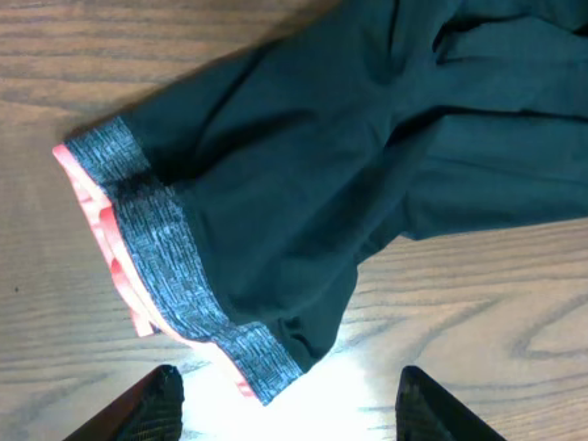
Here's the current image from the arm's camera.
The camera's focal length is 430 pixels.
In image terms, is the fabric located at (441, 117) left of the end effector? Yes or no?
No.
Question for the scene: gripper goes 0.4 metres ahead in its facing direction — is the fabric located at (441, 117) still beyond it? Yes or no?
No.
